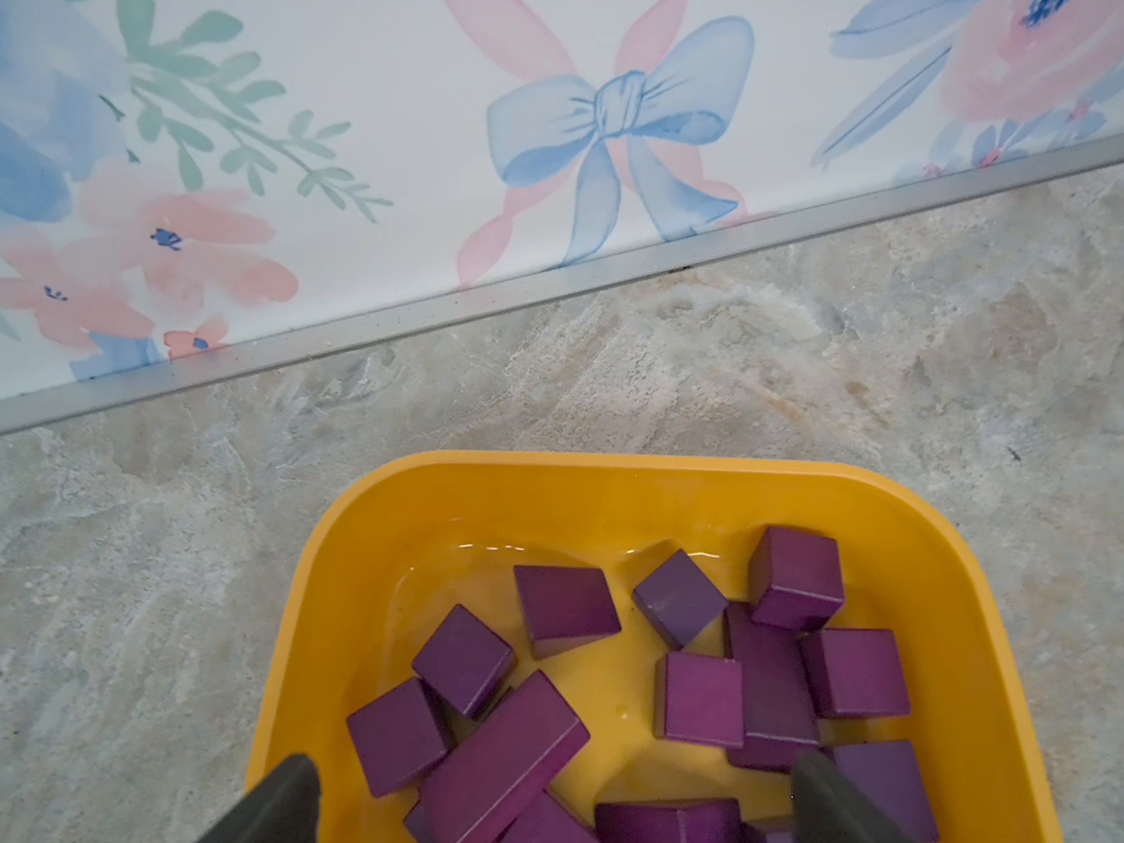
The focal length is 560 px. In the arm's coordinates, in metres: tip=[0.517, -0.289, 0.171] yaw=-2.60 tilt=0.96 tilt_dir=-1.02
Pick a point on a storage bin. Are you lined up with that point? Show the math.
Storage bin: at (632, 473)
Going straight down, the gripper lands at: (564, 776)
Offset right in the image ≈ 0.027 m
Offset up in the image ≈ 0.096 m
Image right, in the arm's axes = (cos(yaw), sin(yaw)) = (cos(-2.60), sin(-2.60)) = (-0.857, -0.516)
Image up, in the arm's axes = (-sin(yaw), cos(yaw)) = (0.516, -0.857)
Move = offset right × image right + offset up × image up = 0.027 × (-0.857, -0.516) + 0.096 × (0.516, -0.857) = (0.026, -0.096) m
Target = tip + move = (0.517, -0.289) + (0.026, -0.096) = (0.543, -0.385) m
Distance to move = √(0.026² + (-0.096)²) = 0.099 m
Lined up (within 0.02 m)? 0.099 ≥ 0.02, so no
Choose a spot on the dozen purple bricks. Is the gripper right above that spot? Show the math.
Dozen purple bricks: at (793, 576)
Going straight down, the gripper lands at: (564, 776)
Offset right in the image ≈ 0.094 m
Offset up in the image ≈ 0.066 m
Image right, in the arm's axes = (cos(yaw), sin(yaw)) = (cos(-2.60), sin(-2.60)) = (-0.857, -0.516)
Image up, in the arm's axes = (-sin(yaw), cos(yaw)) = (0.516, -0.857)
Move = offset right × image right + offset up × image up = 0.094 × (-0.857, -0.516) + 0.066 × (0.516, -0.857) = (-0.047, -0.105) m
Target = tip + move = (0.517, -0.289) + (-0.047, -0.105) = (0.470, -0.394) m
Distance to move = √((-0.047)² + (-0.105)²) = 0.115 m
Lined up (within 0.02 m)? 0.115 ≥ 0.02, so no
